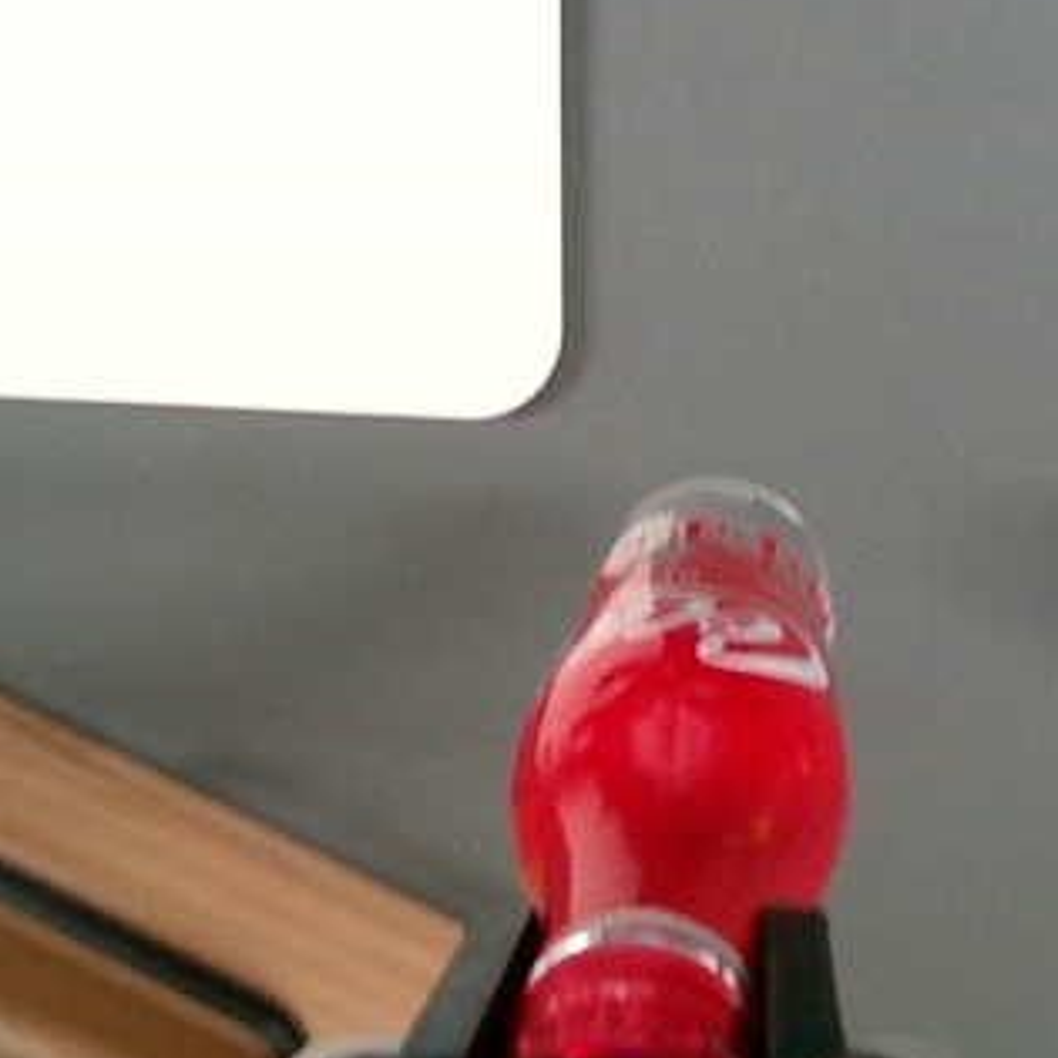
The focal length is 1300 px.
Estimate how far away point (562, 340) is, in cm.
47.3
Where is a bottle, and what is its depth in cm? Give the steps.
Location: (683, 790)
Edges: (521, 864), (826, 878)
Apparent size = √((826 - 521)² + (878 - 864)²) = 305 px
Physical size ≈ 4.2 cm
Distance from the camera = focal length × physical size / apparent size = 1300 × 4.2 / 305 = 17.9 cm
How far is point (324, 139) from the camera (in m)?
0.454
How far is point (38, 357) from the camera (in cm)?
48.5
